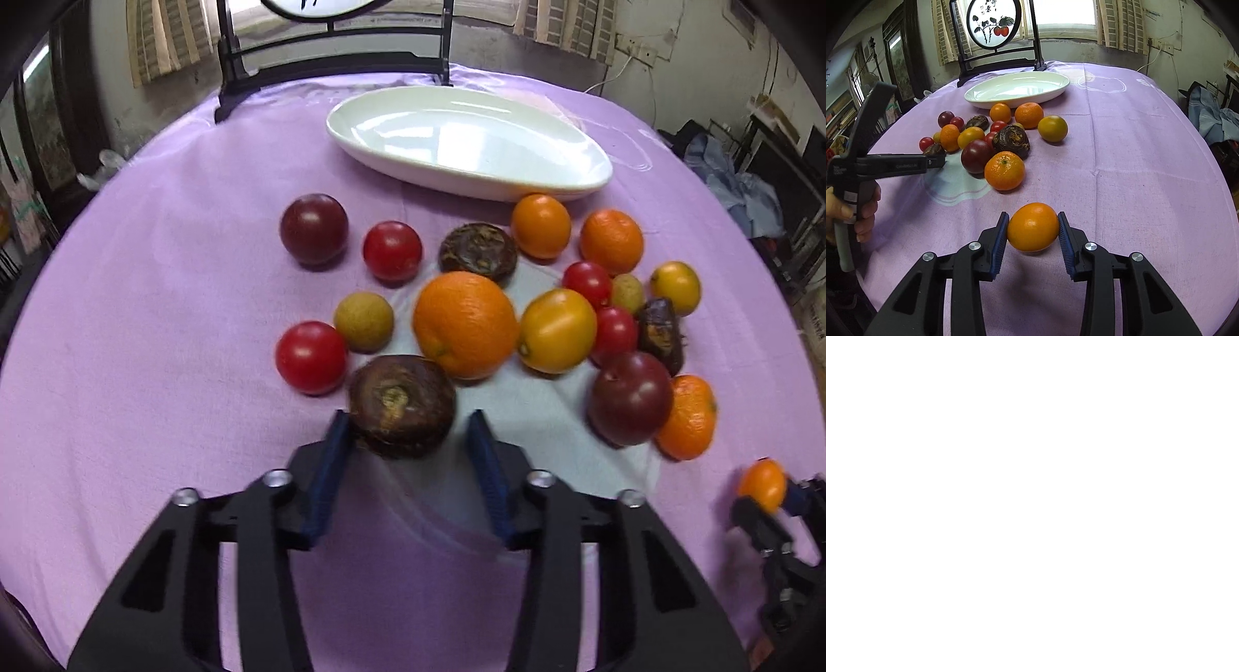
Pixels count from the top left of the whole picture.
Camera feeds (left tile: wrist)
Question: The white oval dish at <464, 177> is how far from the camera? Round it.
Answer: 16 centimeters

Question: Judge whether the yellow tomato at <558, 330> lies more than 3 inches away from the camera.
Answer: Yes

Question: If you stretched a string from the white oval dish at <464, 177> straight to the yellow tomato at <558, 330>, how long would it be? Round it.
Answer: 10 centimeters

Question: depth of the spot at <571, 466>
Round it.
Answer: 12 centimeters

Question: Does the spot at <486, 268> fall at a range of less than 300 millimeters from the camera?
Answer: Yes

